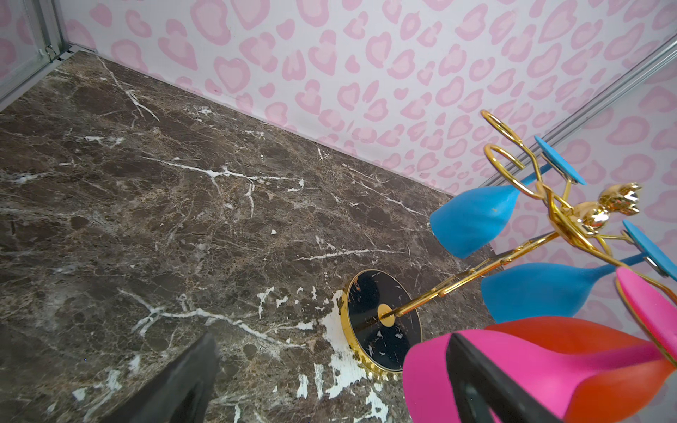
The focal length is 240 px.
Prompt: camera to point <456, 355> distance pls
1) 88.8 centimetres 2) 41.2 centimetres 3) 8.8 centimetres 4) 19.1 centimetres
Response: 3

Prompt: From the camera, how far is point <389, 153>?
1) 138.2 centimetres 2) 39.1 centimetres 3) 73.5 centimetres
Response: 3

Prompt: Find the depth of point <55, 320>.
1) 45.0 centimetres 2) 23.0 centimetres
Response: 2

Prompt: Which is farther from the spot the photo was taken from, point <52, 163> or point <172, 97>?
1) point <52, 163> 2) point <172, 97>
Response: 2

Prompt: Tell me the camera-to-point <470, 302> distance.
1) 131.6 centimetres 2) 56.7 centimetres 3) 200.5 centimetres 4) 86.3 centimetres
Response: 2

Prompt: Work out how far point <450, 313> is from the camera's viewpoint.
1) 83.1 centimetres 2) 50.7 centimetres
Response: 2

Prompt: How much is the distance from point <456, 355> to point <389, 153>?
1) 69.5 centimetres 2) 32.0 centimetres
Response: 1

